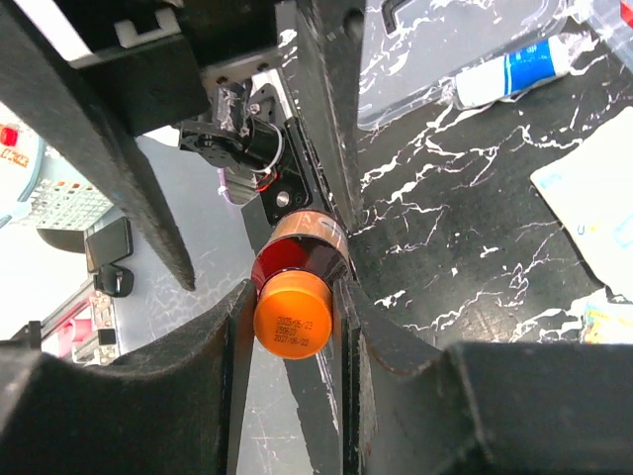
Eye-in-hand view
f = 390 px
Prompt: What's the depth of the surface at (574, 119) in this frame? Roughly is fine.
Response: ~31 cm.

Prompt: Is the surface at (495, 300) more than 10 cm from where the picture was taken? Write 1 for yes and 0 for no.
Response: 1

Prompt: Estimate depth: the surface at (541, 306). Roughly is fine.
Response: ~31 cm.

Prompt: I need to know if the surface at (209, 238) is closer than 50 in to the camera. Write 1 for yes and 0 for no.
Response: 1

